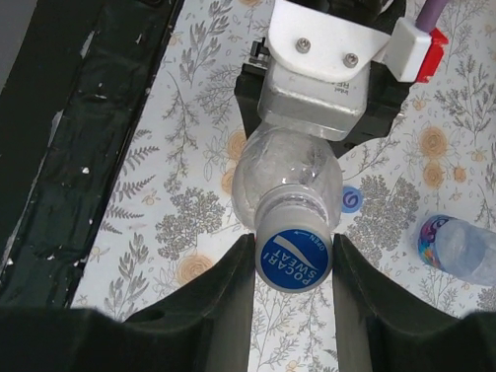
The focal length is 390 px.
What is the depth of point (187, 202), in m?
0.417
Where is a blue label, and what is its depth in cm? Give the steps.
Pixel: (295, 258)
Opposite edges: (260, 260), (328, 260)
Size in the image = 328 - 260 = 68 px
Actual size ≈ 2.4 cm
Depth = focal length × actual size / size in the image = 390 × 2.4 / 68 = 13.8 cm
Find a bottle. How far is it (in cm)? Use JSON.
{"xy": [286, 191], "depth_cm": 15.3}
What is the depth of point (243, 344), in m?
0.112
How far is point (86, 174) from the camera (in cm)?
39.5
